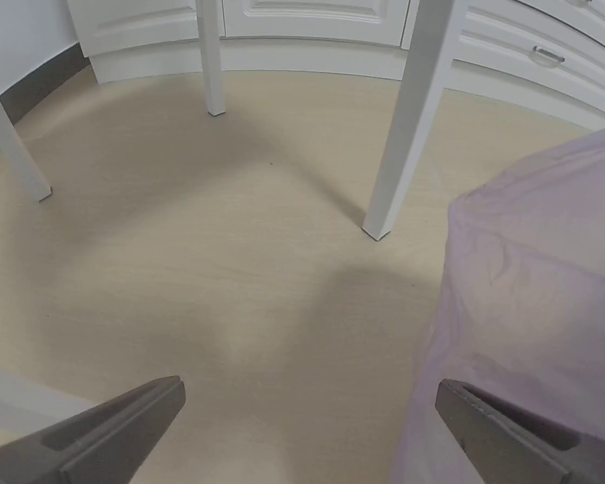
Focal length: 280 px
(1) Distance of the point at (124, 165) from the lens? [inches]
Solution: About 15 inches.
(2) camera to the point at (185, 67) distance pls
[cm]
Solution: About 61 centimetres.
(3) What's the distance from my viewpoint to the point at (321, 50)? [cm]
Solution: About 58 centimetres.
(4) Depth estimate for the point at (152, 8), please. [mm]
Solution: About 475 millimetres.
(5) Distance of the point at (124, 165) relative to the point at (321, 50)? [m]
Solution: About 0.50 metres.
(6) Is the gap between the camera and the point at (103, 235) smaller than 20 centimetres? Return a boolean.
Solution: False
